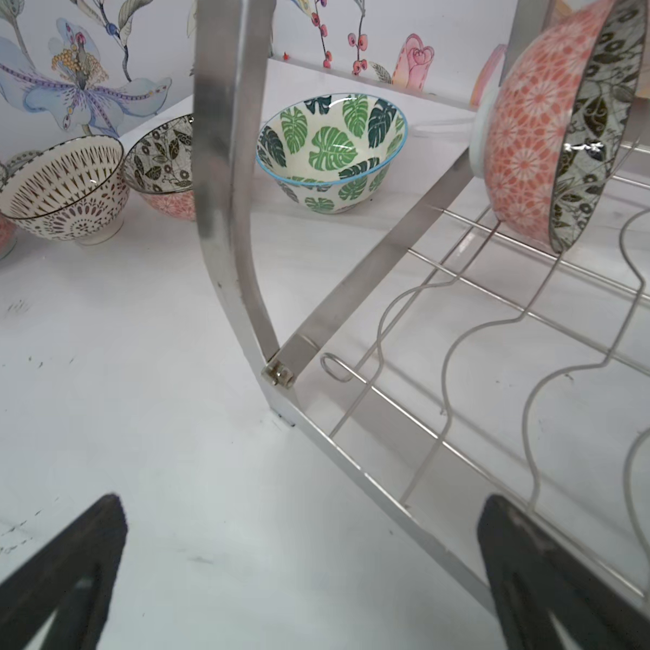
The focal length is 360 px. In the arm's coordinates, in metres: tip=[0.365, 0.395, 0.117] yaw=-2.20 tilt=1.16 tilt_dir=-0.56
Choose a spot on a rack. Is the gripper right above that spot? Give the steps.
Rack: at (237, 169)
Going straight down, the gripper lands at: (333, 571)
Gap right in the image ~ -0.011 m
Gap up in the image ~ 0.073 m
Image right, in the arm's axes = (cos(yaw), sin(yaw)) = (cos(-2.20), sin(-2.20)) = (-0.589, -0.808)
Image up, in the arm's axes = (-sin(yaw), cos(yaw)) = (0.808, -0.589)
Move = gap right * image right + gap up * image up = -0.011 * (-0.589, -0.808) + 0.073 * (0.808, -0.589) = (0.065, -0.034) m
New position = tip + move = (0.365, 0.395) + (0.065, -0.034) = (0.430, 0.361) m
Length of the move = sqrt(0.065**2 + (-0.034)**2) = 0.073 m
Lined up (within 0.02 m)? 0.073 >= 0.02, so no
